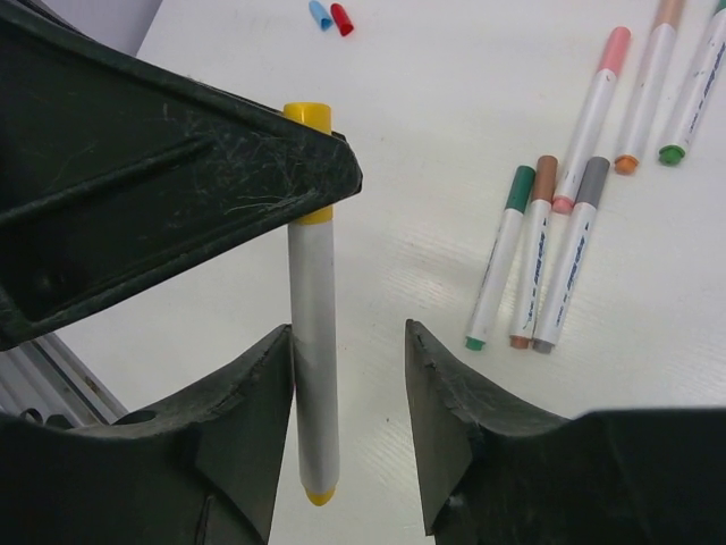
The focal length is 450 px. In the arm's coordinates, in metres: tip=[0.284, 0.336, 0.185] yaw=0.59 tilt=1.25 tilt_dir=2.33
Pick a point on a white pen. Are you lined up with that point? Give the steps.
White pen: at (313, 351)
Where the gripper would land if lowered straight down: (349, 333)
Error right in the picture: about 0.000 m
Error up in the picture: about -0.009 m
Picture right, in the arm's axes = (cos(yaw), sin(yaw)) = (cos(0.59), sin(0.59)) = (0.831, 0.556)
Picture up, in the arm's axes = (-sin(yaw), cos(yaw)) = (-0.556, 0.831)
Move = error right * picture right + error up * picture up = 0.000 * (0.831, 0.556) + (-0.009) * (-0.556, 0.831) = (0.005, -0.007) m
Goal = tip + move = (0.284, 0.336) + (0.005, -0.007) = (0.289, 0.329) m
Length of the move = sqrt(0.005^2 + (-0.007)^2) = 0.009 m
Lined up (within 0.02 m)? 0.009 < 0.02, so yes
